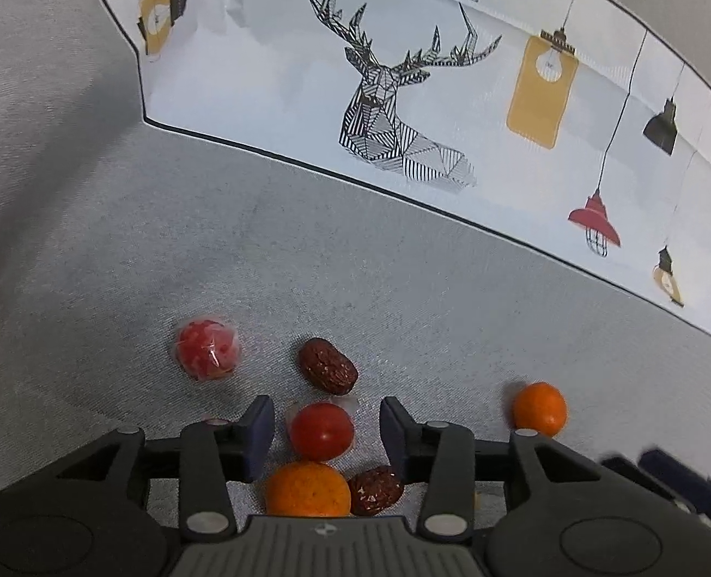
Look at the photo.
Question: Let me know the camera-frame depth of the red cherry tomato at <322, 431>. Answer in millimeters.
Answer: About 174 mm

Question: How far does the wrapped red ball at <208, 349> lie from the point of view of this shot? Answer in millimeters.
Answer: About 173 mm

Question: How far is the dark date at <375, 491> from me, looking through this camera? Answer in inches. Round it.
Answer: About 7 in

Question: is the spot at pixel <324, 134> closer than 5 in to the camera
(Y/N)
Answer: N

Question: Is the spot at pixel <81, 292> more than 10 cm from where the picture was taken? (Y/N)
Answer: Y

